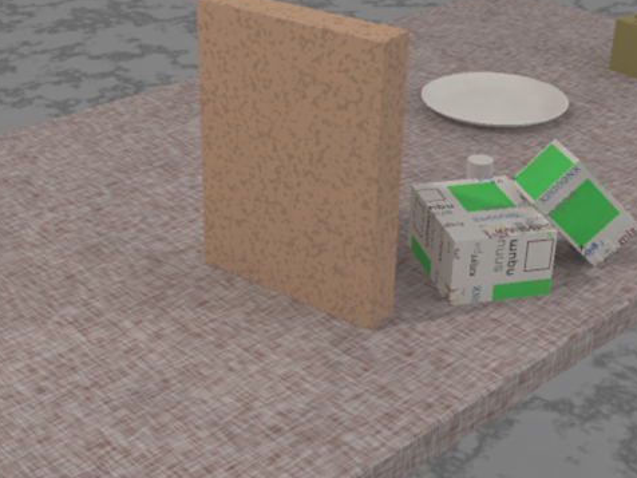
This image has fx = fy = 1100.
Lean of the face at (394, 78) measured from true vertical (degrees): 0 degrees
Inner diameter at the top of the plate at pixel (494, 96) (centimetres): 15.7 centimeters
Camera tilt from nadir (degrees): 62 degrees
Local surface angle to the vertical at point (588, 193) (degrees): 0 degrees
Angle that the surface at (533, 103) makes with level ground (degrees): 1 degree
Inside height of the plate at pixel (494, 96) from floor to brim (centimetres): 1.0 centimeters
